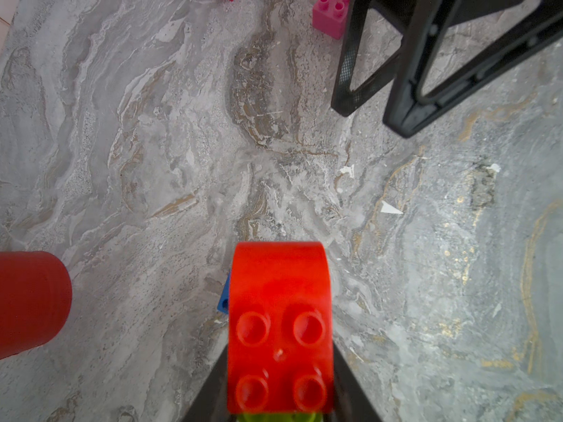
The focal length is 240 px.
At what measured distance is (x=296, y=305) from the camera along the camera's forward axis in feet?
0.237

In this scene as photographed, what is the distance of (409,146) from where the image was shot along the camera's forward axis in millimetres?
216

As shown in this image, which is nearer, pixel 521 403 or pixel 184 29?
pixel 521 403

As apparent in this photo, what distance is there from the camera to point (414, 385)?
0.624ft

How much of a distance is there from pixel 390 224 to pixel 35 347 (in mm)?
365

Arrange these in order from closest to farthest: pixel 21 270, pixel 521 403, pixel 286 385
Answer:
pixel 286 385
pixel 521 403
pixel 21 270

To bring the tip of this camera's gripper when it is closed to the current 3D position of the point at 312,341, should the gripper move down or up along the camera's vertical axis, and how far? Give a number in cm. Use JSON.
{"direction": "up", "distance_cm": 1.7}

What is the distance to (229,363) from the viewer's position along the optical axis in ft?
0.223

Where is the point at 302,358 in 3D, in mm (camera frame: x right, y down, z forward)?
(6, 40, 69)

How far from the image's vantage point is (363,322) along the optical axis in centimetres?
20.1

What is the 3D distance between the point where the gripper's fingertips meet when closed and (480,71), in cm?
12.4

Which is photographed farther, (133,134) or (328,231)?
(133,134)

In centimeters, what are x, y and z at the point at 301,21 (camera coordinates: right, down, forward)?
(2.0, -18.1, 24.5)

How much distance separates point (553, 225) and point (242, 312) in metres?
0.264

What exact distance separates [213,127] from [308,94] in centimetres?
9.9

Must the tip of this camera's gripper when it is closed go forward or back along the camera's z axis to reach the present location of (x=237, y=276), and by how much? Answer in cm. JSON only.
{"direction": "back", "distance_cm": 1.9}

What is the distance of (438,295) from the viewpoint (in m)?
0.197

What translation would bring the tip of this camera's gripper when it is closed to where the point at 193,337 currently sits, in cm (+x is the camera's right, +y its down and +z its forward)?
(-8.1, 5.8, 12.2)

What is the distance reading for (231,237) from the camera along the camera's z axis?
224 mm

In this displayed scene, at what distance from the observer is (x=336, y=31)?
0.755 feet

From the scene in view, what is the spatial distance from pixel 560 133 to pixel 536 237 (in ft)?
0.283

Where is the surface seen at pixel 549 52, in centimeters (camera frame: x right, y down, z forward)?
(23.5, -13.0, 21.2)

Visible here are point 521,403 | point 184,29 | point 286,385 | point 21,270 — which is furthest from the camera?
point 184,29

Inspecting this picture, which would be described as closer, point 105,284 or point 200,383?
point 200,383

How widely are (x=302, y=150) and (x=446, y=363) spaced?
20.6 centimetres

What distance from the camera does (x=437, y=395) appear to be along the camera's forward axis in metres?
0.187

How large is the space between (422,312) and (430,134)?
145 millimetres
